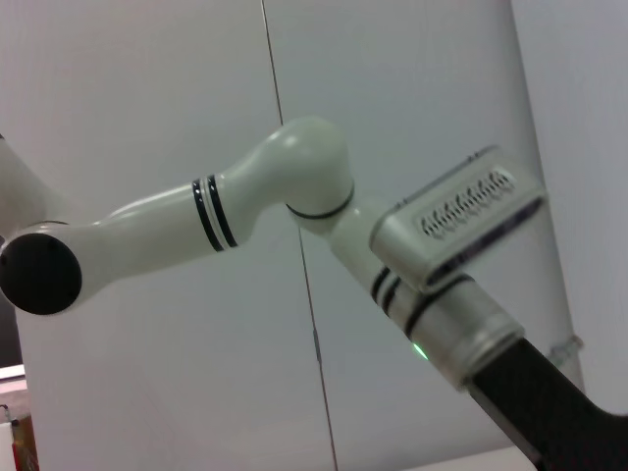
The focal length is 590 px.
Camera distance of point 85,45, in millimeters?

Estimated at 807 mm.

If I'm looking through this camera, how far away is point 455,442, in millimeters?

Close to 865 mm.

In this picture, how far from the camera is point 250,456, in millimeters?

Depth: 818 mm.

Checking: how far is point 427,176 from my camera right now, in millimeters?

Around 880 mm.

